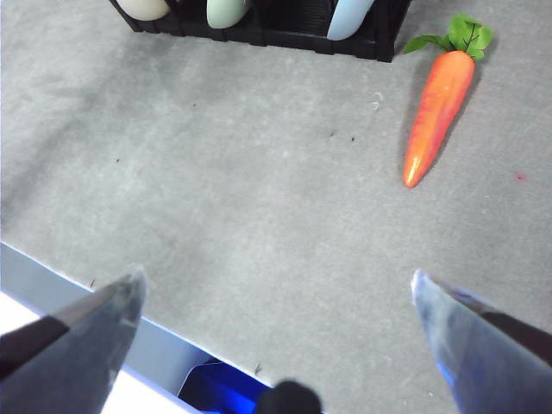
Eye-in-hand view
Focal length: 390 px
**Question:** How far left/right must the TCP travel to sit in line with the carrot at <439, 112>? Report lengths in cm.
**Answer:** 14.7 centimeters right

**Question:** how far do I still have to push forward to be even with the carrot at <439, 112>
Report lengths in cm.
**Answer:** 25.7 centimeters

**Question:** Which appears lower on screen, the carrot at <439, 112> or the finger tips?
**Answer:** the finger tips

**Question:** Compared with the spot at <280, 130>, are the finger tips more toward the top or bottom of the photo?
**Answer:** bottom

